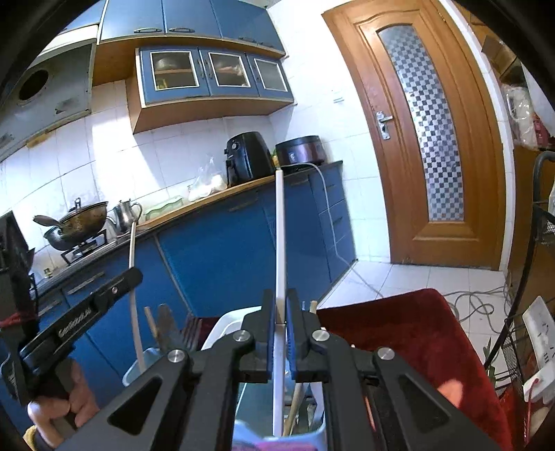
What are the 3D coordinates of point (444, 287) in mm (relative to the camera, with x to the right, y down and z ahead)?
(998, 278, 966)

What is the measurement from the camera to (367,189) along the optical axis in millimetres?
1337

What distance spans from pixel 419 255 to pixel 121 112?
2089mm

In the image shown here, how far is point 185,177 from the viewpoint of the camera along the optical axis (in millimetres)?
1144

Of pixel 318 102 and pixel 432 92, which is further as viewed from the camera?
pixel 318 102

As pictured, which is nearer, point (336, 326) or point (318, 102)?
point (336, 326)

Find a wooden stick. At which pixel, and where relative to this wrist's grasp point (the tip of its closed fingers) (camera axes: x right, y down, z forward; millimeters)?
(151, 321), offset (-134, 47, 53)

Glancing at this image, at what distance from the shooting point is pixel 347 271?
1510mm

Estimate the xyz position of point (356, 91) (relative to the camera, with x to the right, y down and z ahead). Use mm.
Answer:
(503, -957, 1051)

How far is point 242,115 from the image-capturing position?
1.371 meters

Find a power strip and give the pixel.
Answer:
(539, 337)

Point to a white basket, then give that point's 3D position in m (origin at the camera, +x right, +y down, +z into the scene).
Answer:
[227,322], at (-0.080, 0.128, 0.308)

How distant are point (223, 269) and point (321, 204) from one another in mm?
716

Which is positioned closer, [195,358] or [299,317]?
[195,358]

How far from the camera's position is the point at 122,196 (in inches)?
34.99

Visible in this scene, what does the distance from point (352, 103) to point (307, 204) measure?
76.4cm

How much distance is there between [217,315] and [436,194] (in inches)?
53.03

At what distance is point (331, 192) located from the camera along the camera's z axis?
1315 mm

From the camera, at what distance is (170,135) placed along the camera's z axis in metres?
1.049

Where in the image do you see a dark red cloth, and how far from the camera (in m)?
(398, 333), 0.271 m

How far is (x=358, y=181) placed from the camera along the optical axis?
1357mm
